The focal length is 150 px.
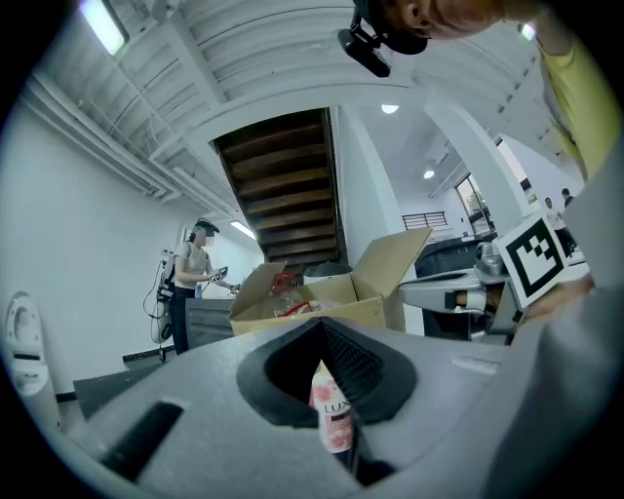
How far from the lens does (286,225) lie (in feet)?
6.650

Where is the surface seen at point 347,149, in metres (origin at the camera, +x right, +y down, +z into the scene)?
(0.298, -0.905, 1.200)

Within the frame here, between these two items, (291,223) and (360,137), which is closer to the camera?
(360,137)

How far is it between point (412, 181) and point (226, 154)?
6.690m

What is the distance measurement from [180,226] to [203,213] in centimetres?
55.8

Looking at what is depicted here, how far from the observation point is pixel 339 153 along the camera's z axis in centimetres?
162.5

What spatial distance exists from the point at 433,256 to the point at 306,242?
180.1 centimetres

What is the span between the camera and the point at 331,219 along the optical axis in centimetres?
203.2

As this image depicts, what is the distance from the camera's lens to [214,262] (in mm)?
2532

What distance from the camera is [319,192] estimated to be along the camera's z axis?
1781 millimetres

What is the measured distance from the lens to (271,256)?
7.840 feet

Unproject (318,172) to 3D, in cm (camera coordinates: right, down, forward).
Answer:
(3.6, -88.0, 160.7)

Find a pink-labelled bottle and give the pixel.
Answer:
(331, 418)

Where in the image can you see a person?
(193,284)

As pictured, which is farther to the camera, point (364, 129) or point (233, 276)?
point (233, 276)

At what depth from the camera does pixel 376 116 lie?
9.062ft

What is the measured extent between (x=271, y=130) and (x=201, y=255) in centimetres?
145.7

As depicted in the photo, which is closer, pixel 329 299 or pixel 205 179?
pixel 329 299

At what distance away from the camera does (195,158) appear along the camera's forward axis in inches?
56.22
